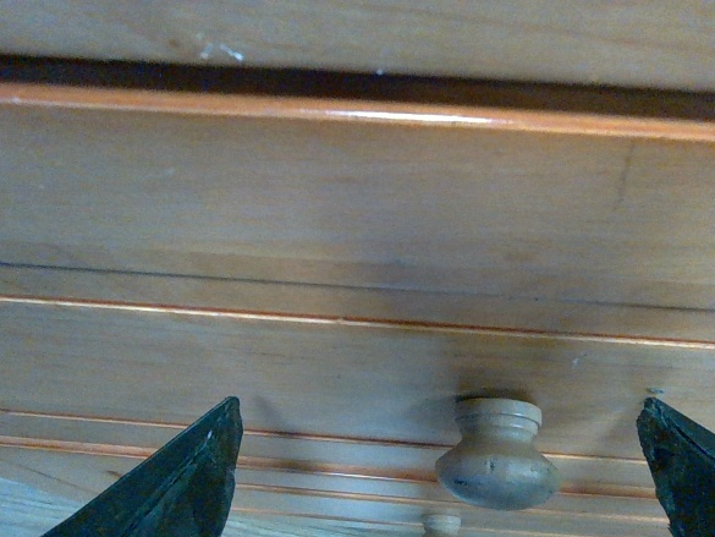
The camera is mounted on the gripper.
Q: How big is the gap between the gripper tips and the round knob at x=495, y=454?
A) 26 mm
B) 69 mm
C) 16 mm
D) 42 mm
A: C
